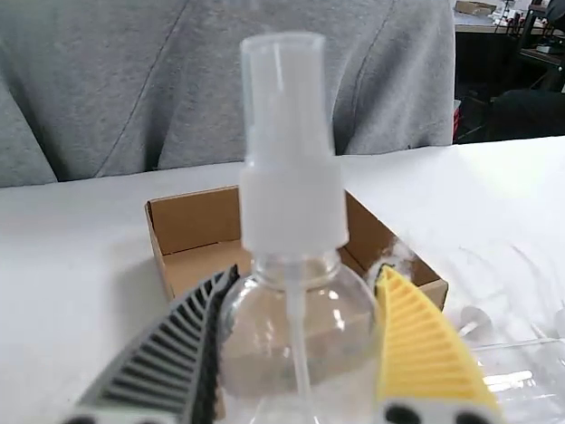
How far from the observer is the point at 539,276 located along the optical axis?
0.33 meters

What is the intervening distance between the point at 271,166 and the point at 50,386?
235 mm

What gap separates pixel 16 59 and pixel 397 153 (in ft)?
1.42

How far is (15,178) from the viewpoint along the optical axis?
18.06 inches

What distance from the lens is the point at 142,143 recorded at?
469mm

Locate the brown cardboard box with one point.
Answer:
(189, 223)

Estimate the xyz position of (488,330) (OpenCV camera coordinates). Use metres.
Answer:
(0.142, 0.082, 0.282)

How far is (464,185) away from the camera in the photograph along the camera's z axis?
46.5cm

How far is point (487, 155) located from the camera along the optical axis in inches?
21.28

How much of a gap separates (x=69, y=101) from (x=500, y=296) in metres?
0.43

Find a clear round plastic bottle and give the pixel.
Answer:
(298, 335)

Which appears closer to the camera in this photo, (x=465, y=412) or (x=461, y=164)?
(x=465, y=412)

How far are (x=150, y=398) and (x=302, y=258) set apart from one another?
0.141 ft

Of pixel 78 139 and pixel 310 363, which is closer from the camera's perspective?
pixel 310 363

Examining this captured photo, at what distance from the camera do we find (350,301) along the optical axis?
10.2 cm

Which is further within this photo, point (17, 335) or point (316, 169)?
point (17, 335)

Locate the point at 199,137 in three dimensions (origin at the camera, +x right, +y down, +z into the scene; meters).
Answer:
(-0.097, -0.088, 0.481)

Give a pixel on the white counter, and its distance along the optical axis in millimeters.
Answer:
(77, 268), 341 millimeters

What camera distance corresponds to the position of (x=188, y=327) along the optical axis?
99 mm

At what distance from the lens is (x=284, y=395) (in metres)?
0.10
